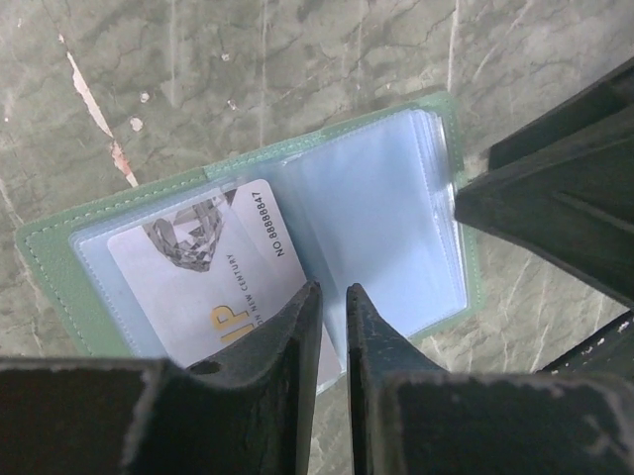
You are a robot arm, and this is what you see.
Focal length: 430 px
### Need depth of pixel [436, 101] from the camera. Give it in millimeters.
173 millimeters

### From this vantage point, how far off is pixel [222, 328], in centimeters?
16.2 centimeters

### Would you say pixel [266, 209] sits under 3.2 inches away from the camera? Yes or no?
no

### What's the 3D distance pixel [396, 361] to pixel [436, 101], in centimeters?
12.8 centimeters

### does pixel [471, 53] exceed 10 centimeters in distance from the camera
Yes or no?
yes

